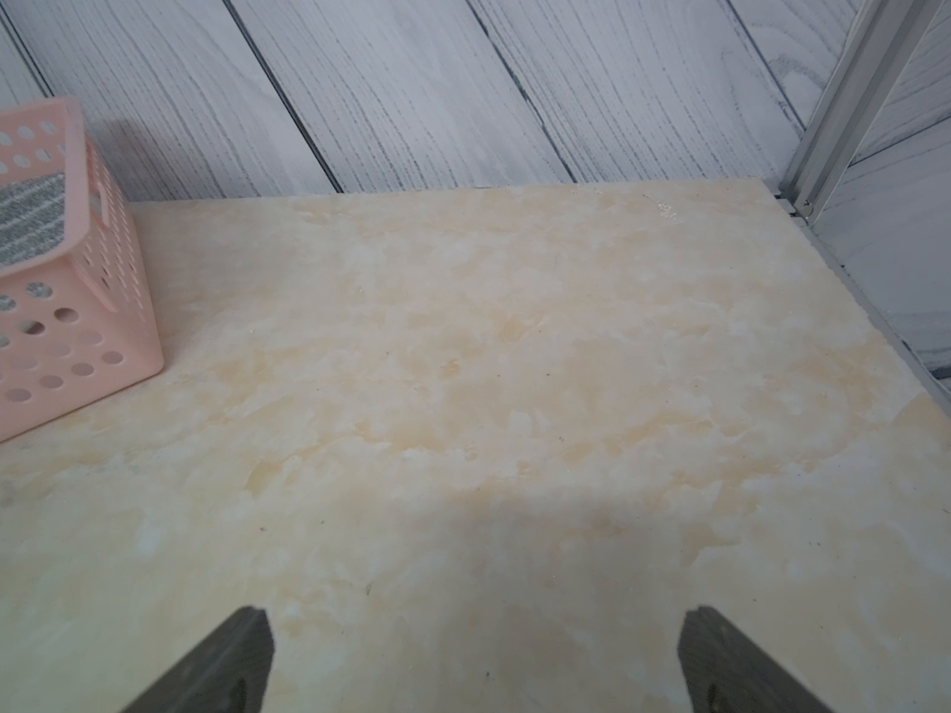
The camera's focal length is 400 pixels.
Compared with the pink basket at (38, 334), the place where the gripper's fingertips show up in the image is lower.
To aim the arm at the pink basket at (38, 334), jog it 23.3 centimetres left and 1.3 centimetres up.
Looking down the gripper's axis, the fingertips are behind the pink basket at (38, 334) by 13.0 centimetres.
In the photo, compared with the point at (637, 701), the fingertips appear higher.
